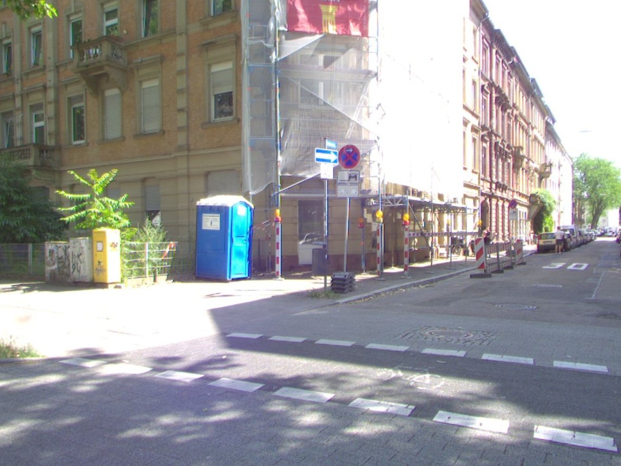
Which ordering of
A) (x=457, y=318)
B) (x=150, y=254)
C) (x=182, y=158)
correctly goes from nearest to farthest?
(x=457, y=318) < (x=150, y=254) < (x=182, y=158)

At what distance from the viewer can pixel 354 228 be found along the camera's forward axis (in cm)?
1845

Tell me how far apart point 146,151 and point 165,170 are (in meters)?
1.32

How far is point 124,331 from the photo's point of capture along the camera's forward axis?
7.70 meters

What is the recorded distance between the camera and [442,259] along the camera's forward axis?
25875 millimetres

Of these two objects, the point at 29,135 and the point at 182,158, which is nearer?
the point at 182,158

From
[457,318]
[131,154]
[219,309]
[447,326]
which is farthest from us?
[131,154]

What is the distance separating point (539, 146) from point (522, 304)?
59166 millimetres

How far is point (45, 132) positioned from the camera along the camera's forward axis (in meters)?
24.7

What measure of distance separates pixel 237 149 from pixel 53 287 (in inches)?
308

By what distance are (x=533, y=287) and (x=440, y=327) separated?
794 cm

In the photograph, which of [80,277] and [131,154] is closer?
[80,277]

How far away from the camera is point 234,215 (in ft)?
46.5

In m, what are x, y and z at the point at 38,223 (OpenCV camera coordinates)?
(-8.71, -0.29, 16.47)

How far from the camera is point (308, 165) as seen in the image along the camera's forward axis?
58.9 ft

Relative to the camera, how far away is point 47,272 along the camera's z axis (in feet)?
43.9

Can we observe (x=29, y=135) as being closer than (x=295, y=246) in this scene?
No

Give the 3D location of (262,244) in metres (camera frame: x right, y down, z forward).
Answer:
(-1.59, 0.38, 17.54)

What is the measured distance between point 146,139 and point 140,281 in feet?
30.5

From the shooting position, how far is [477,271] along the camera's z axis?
21.7m

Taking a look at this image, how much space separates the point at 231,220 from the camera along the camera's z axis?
553 inches

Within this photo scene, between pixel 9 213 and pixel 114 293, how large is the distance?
6.77 meters

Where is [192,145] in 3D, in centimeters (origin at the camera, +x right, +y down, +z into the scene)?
(-433, -307, 1912)
